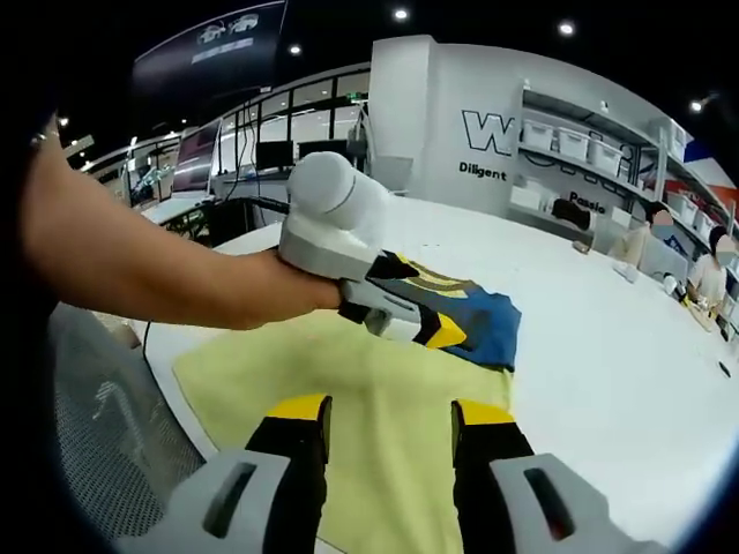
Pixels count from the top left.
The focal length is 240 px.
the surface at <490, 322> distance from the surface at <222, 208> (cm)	278.6
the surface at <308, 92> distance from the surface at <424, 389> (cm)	458.1
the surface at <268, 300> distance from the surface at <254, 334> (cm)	18.2
